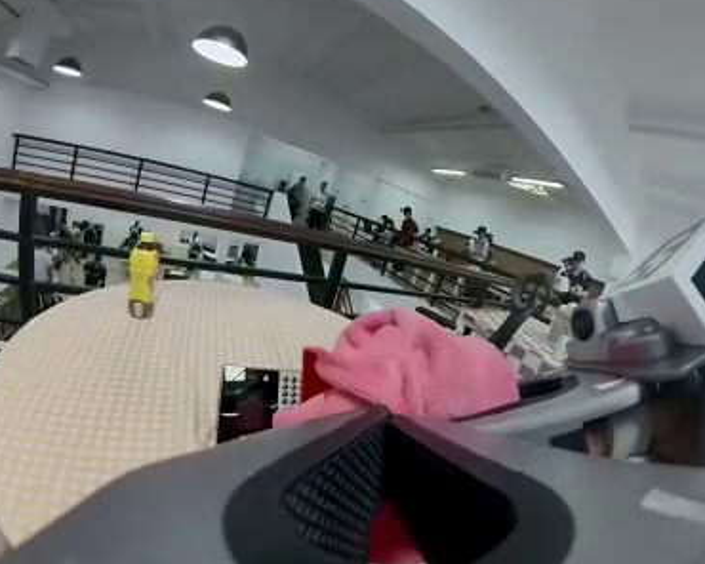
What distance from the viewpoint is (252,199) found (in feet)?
23.47

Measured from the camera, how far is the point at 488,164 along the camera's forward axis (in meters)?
6.41

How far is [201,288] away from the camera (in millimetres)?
1014

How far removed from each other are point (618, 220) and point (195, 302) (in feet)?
18.96

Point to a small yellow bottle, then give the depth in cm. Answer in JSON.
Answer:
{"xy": [143, 271], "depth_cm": 67.6}

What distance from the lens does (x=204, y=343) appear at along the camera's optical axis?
72.6 cm

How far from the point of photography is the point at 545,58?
1735mm

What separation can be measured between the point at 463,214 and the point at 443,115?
9.534 feet

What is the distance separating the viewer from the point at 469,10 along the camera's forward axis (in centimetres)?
128.0

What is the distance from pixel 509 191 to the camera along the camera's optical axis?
6.59 metres

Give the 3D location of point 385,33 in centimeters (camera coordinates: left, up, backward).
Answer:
(-39.3, 362.0, -334.7)

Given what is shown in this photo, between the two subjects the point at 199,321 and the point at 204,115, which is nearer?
the point at 199,321

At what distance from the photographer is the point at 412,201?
7543 millimetres

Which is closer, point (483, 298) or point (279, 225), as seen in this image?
point (279, 225)

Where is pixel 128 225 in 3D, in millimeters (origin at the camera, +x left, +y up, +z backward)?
(5472, 1308, -6109)

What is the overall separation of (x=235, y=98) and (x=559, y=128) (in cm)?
616.0

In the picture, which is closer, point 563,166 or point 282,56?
point 563,166

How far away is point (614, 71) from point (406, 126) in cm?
462.6
